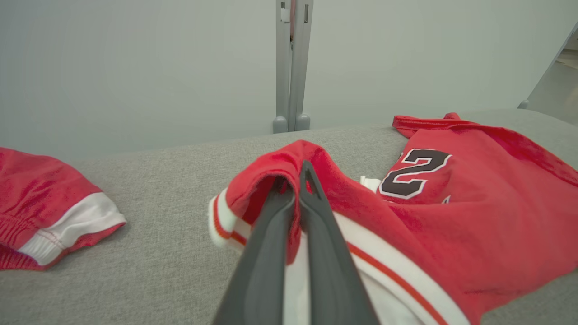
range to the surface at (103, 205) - 16.1cm
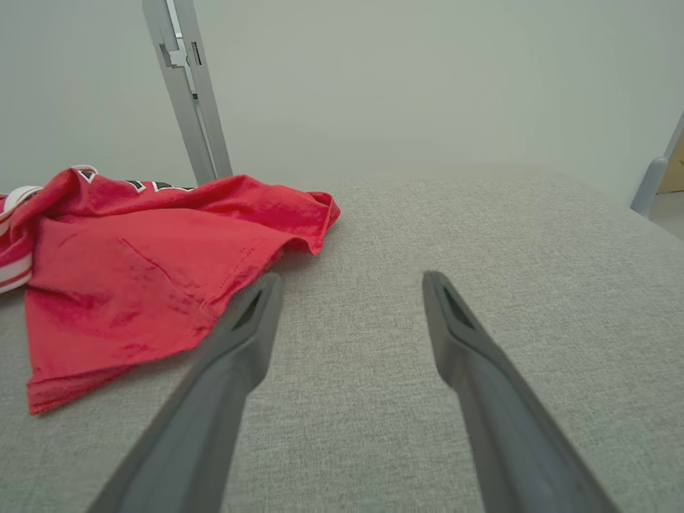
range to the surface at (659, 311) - 22.9cm
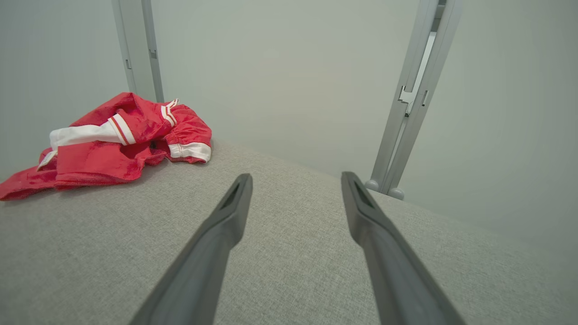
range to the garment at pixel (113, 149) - 31.3cm
